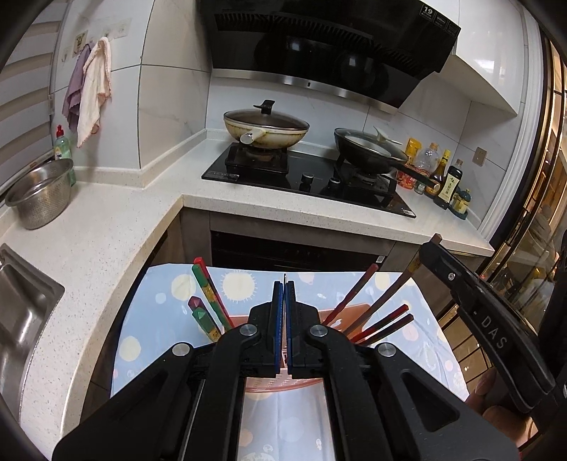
Prompt: What's the distance to the spot at (272,67) from the camera position?
A) 108 cm
B) 74 cm
Response: B)

Prompt: Kindly provide the distance between the spot at (202,79) and the spot at (272,67).
A) 45 cm
B) 31 cm
Response: B)

Prompt: How far back from the lens is the spot at (202,79)?
A) 111 cm
B) 75 cm
Response: B)

Prompt: Find the distance between the spot at (292,112) and the camera.
A) 174 cm
B) 94 cm
Response: B)

Prompt: Is the spot at (231,222) less than 40 cm from the camera?
A) Yes
B) No
Response: B)

Prompt: Tell me how far into the scene the spot at (385,362) sits, measured from the camera.
A) 6 cm
B) 25 cm
C) 3 cm
D) 12 cm
Response: A)

